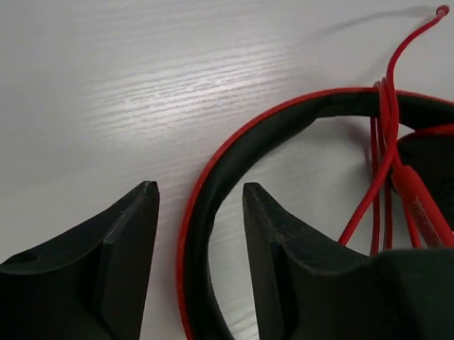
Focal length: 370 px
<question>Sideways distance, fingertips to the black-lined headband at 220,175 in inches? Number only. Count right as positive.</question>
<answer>+0.3</answer>
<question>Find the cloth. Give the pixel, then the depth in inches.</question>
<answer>Not in this picture.</answer>
